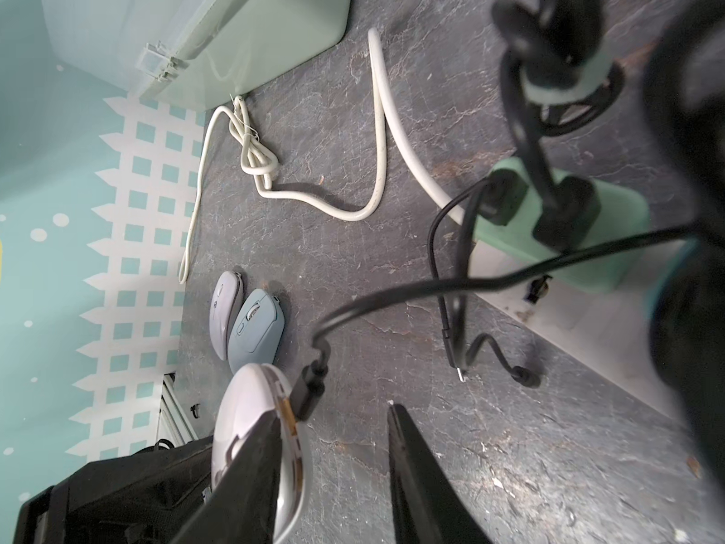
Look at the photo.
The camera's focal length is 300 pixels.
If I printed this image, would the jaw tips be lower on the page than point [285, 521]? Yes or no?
No.
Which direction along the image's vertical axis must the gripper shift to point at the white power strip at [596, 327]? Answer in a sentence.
To line up on the white power strip at [596, 327], the camera view shows the gripper should go up.
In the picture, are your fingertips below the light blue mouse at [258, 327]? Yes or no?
Yes.
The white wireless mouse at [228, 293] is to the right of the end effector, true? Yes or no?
no
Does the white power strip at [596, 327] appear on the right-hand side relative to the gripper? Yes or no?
yes
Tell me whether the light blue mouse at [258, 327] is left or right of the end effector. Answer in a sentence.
The lateral correction needed for the light blue mouse at [258, 327] is to the left.
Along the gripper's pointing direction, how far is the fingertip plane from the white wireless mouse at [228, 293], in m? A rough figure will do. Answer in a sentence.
The gripper's remaining advance to be level with the white wireless mouse at [228, 293] is 0.27 metres.
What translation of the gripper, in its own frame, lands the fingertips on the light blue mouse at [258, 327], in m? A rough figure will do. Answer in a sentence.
In the end effector's own frame, reaching the light blue mouse at [258, 327] takes a move of 0.08 metres left, 0.11 metres down and 0.19 metres forward.
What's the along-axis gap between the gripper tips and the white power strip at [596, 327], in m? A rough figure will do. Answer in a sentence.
The approach-axis offset between the TCP and the white power strip at [596, 327] is 0.03 metres.
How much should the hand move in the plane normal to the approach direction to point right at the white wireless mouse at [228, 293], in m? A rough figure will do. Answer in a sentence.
Aligning the claw with the white wireless mouse at [228, 293] in the gripper's frame takes 0.13 metres left and 0.12 metres down.
